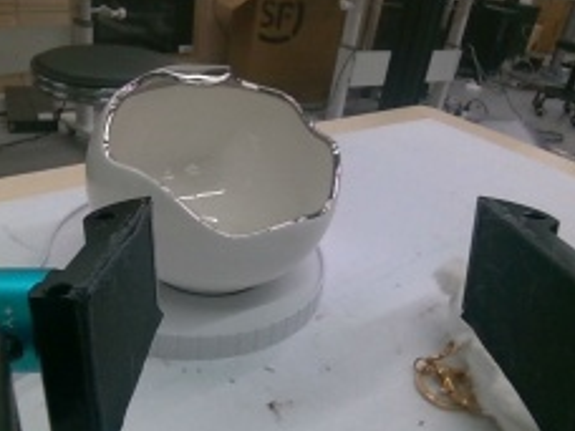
By my estimate, pixel <230, 23> is 2.7 metres from the camera.
Seen from the camera, the white eggshell-shaped bowl at <215, 200> lies at a depth of 0.3 metres.
Of pixel <366, 31> and the small gold clasp at <442, 379>, the camera is farther from pixel <366, 31>.
The estimated distance from the white eggshell-shaped bowl at <215, 200> to pixel <167, 233> is 0.1 metres.
Of the two, pixel <167, 233> and pixel <482, 89>, the one nearest the camera is pixel <167, 233>.
Seen from the camera, of pixel <306, 26> and pixel <26, 134> the further one is pixel <306, 26>.
